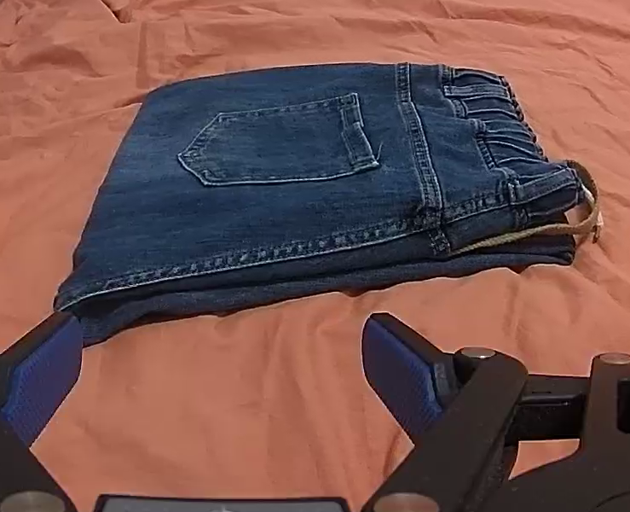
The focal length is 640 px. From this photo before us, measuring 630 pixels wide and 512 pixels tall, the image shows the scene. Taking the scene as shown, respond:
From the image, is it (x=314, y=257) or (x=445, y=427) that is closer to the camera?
(x=445, y=427)

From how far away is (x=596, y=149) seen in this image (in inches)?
19.52

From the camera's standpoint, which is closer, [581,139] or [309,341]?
[309,341]

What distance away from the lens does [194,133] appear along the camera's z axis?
48.4cm

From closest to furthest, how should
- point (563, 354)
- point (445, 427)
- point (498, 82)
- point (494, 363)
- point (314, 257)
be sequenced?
point (445, 427) < point (494, 363) < point (563, 354) < point (314, 257) < point (498, 82)

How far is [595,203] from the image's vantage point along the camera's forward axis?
1.351ft

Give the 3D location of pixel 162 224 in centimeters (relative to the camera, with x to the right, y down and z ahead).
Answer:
(-9.7, -2.0, 39.5)

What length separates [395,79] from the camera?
1.690 feet

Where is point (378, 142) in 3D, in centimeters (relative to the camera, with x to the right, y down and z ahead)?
(4.6, -7.8, 43.8)

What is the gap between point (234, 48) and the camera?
636 mm

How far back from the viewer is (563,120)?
1.748ft

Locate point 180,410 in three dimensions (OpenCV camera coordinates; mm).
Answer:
(-68, 82, 318)

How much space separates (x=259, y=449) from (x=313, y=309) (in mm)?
97

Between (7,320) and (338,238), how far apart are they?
21.2 centimetres

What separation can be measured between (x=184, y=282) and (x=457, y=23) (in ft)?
1.583

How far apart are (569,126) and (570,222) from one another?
0.138 meters

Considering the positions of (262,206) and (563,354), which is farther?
(262,206)

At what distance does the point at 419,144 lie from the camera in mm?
426

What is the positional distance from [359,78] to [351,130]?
0.278ft

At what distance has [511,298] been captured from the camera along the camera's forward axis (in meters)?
0.371

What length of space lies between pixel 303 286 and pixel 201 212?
82mm

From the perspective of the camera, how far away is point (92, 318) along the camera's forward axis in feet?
1.193

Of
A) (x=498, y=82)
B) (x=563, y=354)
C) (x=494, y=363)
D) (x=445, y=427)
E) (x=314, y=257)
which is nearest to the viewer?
(x=445, y=427)
